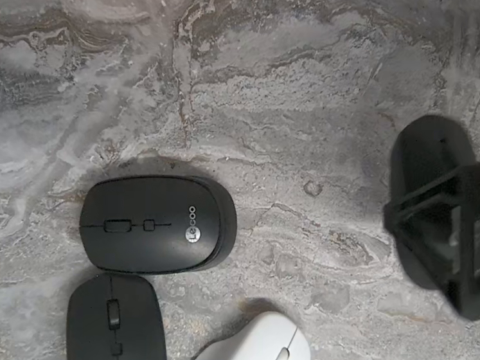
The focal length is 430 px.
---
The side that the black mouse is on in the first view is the left.
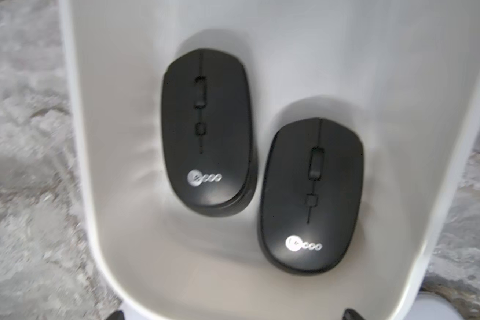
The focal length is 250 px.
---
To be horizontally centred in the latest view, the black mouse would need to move left.
